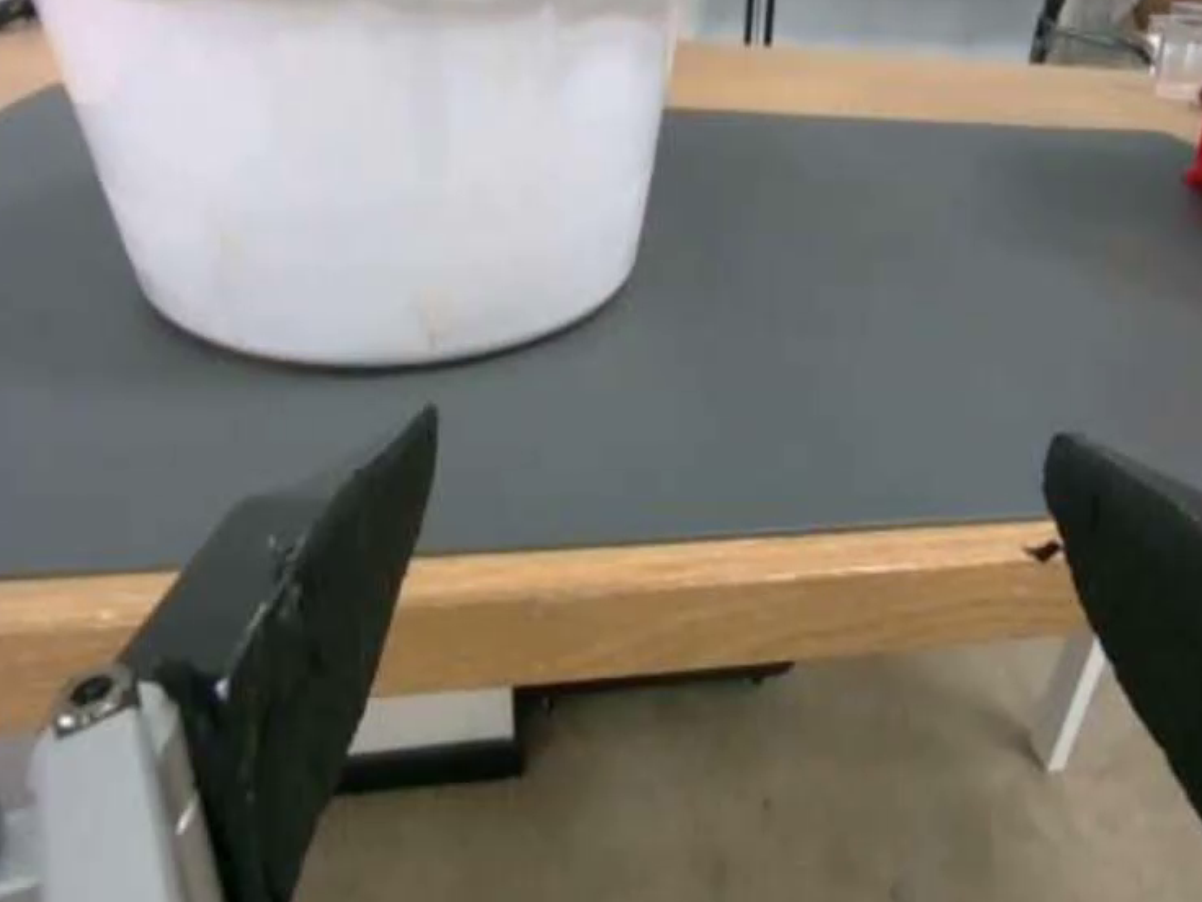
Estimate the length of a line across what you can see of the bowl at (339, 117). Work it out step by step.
True span ≈ 19.4 cm
Opposite edges: (75, 117), (662, 117)
Span in pixels = 662 - 75 = 587 px
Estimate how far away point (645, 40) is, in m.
0.271
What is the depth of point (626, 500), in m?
0.229
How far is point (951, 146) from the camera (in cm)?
54.3
